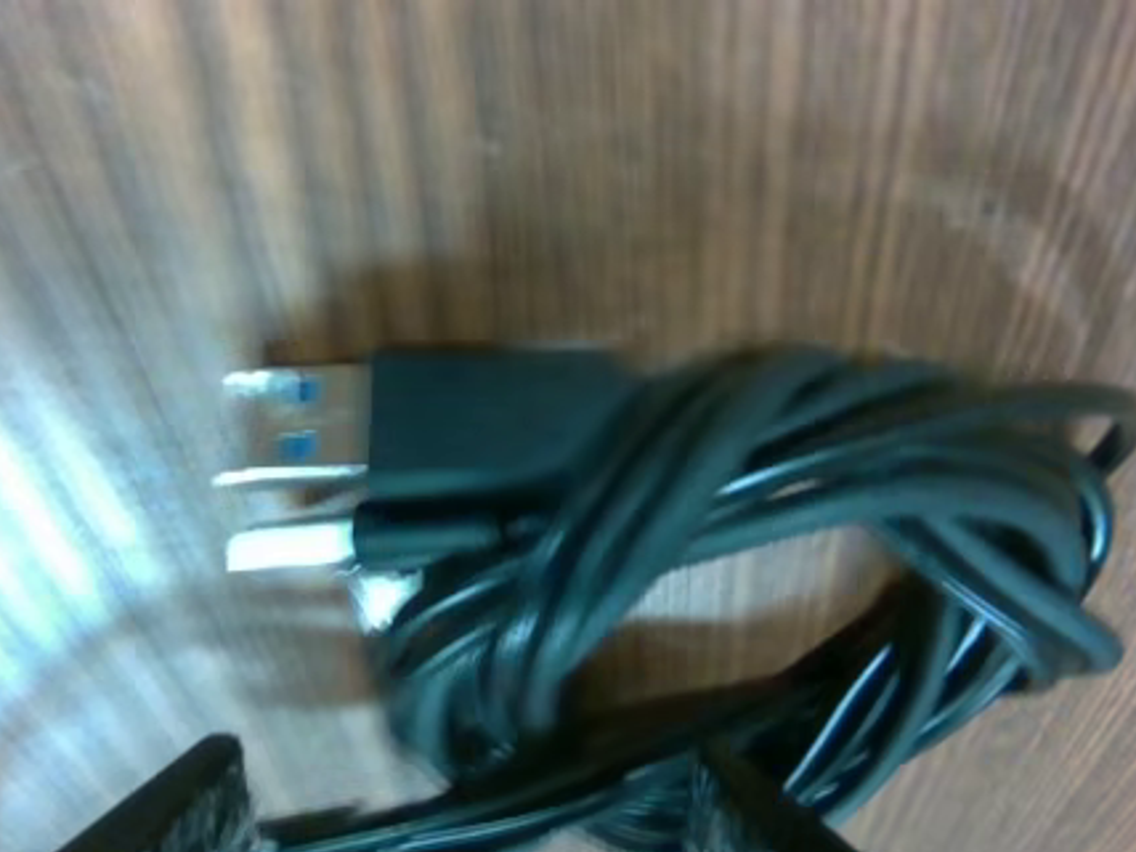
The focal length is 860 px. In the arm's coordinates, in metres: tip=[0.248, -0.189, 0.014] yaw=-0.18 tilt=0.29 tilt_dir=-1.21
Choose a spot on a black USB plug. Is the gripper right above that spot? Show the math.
Black USB plug: at (455, 428)
Where the gripper would land: (450, 674)
Error right in the image ≈ 0.002 m
Error up in the image ≈ 0.035 m
Image right, in the arm's axes = (cos(yaw), sin(yaw)) = (cos(-0.18), sin(-0.18)) = (0.984, -0.179)
Image up, in the arm's axes = (-sin(yaw), cos(yaw)) = (0.179, 0.984)
Move = error right * image right + error up * image up = 0.002 * (0.984, -0.179) + 0.035 * (0.179, 0.984) = (0.008, 0.034) m
Target = tip + move = (0.248, -0.189) + (0.008, 0.034) = (0.256, -0.155) m
Distance to move = sqrt(0.008^2 + 0.034^2) = 0.035 m
Lined up (within 0.02 m)? 0.035 >= 0.02, so no
